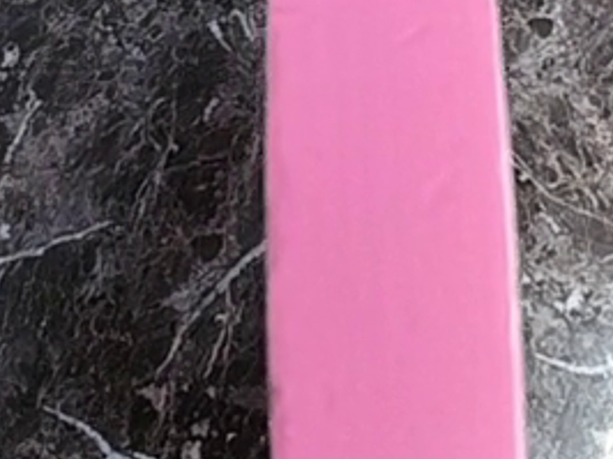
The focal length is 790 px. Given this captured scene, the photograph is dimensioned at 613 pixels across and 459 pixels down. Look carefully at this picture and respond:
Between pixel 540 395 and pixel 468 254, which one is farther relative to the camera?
pixel 540 395

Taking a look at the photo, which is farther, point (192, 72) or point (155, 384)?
point (192, 72)

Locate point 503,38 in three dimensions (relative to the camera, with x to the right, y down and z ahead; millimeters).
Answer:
(121, -119, 470)

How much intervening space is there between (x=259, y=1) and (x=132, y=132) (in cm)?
11.2

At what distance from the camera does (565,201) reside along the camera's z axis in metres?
0.442

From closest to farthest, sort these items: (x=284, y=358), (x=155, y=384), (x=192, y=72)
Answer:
(x=284, y=358)
(x=155, y=384)
(x=192, y=72)

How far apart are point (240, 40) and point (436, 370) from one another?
0.424 metres

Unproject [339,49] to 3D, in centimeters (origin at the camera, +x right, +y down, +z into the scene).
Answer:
(0.3, -1.5, 6.6)

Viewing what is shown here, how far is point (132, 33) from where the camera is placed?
461 millimetres

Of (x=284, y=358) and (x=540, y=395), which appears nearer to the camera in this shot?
(x=284, y=358)

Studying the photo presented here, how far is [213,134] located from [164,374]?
136 mm

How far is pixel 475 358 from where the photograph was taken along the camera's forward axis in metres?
0.060

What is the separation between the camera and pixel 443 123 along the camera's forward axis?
64 mm

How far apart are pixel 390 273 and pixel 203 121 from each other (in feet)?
1.300

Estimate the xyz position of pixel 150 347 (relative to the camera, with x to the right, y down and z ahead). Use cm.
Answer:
(-8.3, 6.2, 41.2)

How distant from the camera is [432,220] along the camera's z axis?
0.205ft

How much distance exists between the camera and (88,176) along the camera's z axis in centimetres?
43.6

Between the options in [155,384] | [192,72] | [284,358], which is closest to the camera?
[284,358]

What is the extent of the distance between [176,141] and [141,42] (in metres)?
0.069

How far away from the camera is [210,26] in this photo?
464mm

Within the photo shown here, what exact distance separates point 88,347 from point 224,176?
12.0 centimetres

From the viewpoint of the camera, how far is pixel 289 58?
0.217 feet

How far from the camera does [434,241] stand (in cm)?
6.2
